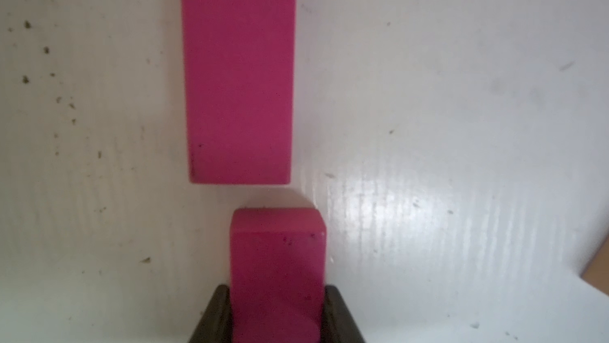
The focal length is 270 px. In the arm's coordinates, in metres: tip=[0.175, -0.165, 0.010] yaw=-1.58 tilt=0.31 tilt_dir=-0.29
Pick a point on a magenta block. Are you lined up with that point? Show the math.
Magenta block: pixel (277, 253)
Where the gripper would land: (278, 299)
Error right in the image ≈ -0.001 m
Error up in the image ≈ 0.024 m
Image right, in the arm's axes = (cos(yaw), sin(yaw)) = (cos(-1.58), sin(-1.58)) = (-0.009, -1.000)
Image up, in the arm's axes = (-sin(yaw), cos(yaw)) = (1.000, -0.009)
Move = error right * image right + error up * image up = -0.001 * (-0.009, -1.000) + 0.024 * (1.000, -0.009) = (0.024, 0.001) m
Goal = tip + move = (0.175, -0.165) + (0.024, 0.001) = (0.199, -0.164) m
Length of the move = sqrt(0.024^2 + 0.001^2) = 0.024 m
Lined up (within 0.02 m)? 0.024 >= 0.02, so no
